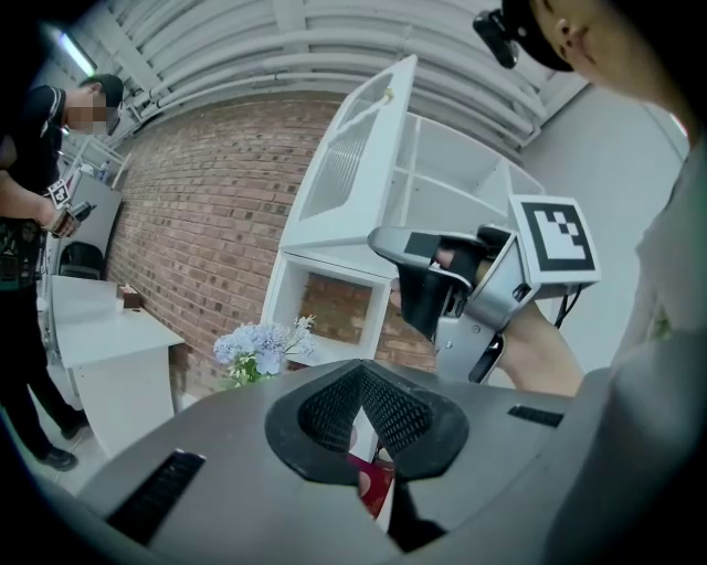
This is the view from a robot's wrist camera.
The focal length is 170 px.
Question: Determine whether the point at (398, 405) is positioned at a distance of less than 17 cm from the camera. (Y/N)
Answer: Y

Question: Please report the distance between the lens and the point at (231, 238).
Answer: 68.7 cm

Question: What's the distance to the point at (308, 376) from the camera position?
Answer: 8.3 cm

